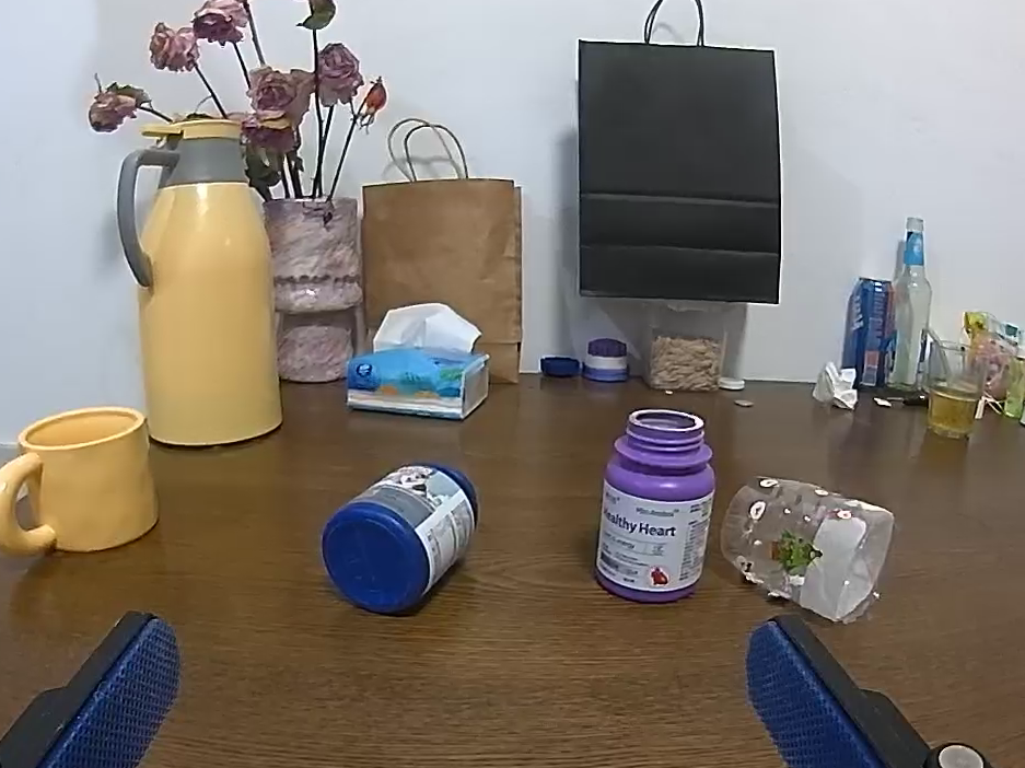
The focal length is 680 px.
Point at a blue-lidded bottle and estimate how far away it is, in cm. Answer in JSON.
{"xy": [388, 547], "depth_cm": 33.9}
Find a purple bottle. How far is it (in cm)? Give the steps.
Location: (656, 512)
Opposite edges: (603, 500), (711, 511)
Size in pixels = √((711 − 603)² + (511 − 500)²) = 109 px
Real size ≈ 6.1 cm
Distance = focal length × real size / size in pixels = 680 × 6.1 / 109 = 38.1 cm
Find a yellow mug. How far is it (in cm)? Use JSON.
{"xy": [84, 463], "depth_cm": 38.8}
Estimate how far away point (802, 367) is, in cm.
92.7
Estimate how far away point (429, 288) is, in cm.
87.3
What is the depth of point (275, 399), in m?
0.673
